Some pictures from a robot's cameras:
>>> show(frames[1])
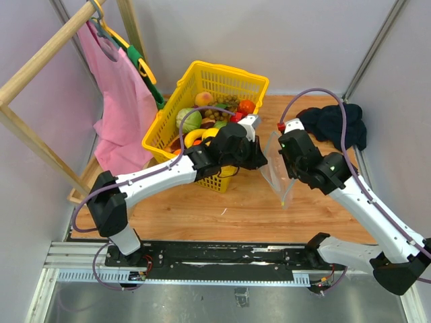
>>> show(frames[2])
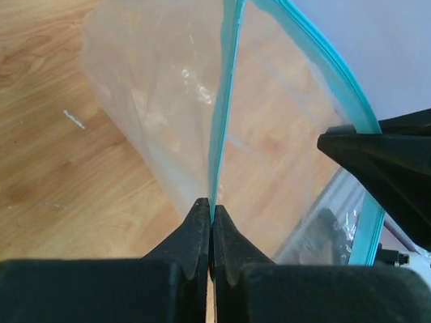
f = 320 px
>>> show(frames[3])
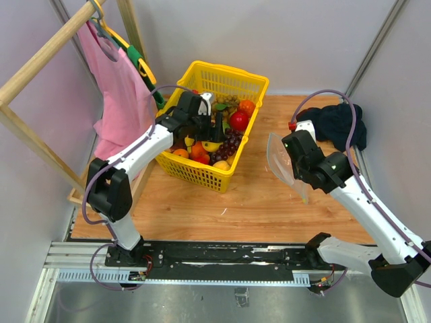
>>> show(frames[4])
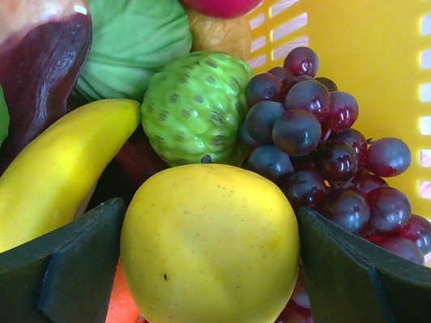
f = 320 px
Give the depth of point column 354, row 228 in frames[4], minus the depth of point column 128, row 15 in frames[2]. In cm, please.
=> -24.6
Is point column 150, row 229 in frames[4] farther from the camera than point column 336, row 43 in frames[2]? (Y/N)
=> N
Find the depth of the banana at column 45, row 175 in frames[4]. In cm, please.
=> 13.2
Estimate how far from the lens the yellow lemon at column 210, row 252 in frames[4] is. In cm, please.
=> 10.3
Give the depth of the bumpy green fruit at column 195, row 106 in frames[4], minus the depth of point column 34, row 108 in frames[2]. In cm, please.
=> -14.7
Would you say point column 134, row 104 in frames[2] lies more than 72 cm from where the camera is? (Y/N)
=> N
